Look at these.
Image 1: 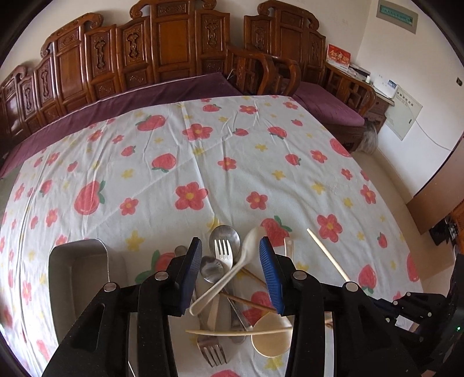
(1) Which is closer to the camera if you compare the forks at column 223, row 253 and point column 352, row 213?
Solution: the forks at column 223, row 253
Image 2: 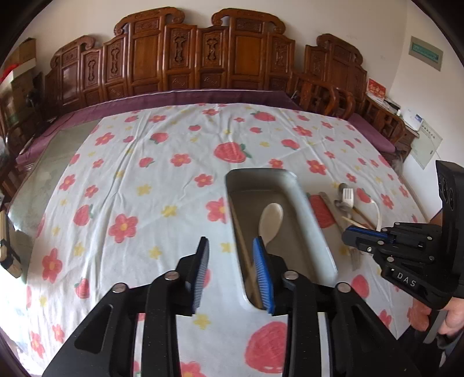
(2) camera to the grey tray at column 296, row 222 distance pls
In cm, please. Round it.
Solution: 29 centimeters
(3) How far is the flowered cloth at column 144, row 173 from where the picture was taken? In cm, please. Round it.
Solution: 33 centimeters
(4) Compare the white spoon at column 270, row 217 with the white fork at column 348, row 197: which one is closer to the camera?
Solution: the white spoon
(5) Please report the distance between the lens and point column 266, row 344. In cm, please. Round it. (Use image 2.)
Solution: 17 centimeters
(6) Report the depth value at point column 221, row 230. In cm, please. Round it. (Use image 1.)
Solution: 24 centimeters
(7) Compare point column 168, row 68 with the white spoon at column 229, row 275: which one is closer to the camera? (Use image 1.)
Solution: the white spoon at column 229, row 275
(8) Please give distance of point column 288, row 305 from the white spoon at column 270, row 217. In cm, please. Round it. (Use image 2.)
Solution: 21 centimeters
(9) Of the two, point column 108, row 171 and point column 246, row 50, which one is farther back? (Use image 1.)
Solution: point column 246, row 50
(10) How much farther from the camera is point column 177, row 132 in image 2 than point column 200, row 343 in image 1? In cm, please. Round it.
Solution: 28 centimeters
